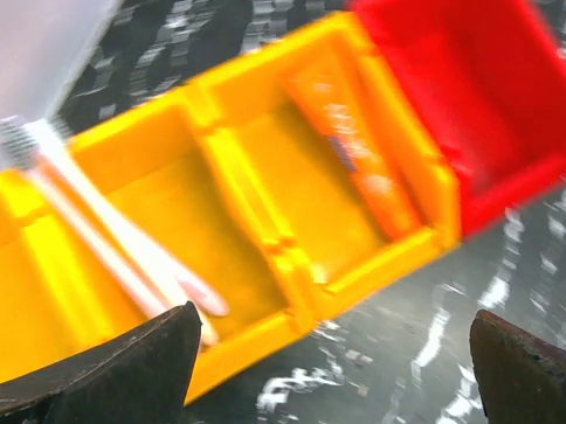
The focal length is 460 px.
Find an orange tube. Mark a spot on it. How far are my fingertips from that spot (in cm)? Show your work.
Where the fingertips would meet: pixel (332, 316), depth ≈ 14.9 cm
Orange tube: pixel (321, 88), depth ≈ 32.4 cm
Forward = object depth − fingertip depth = 32.4 − 14.9 = 17.5 cm
Right of the fingertips ≈ -1.0 cm
Down from the fingertips ≈ -13.9 cm
Distance = √(forward² + right² + down²) = √(17.5² + (-1.0)² + (-13.9)²) = 22.4 cm
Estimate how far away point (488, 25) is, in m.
0.355
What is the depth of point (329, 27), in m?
0.309
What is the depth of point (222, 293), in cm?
35.0
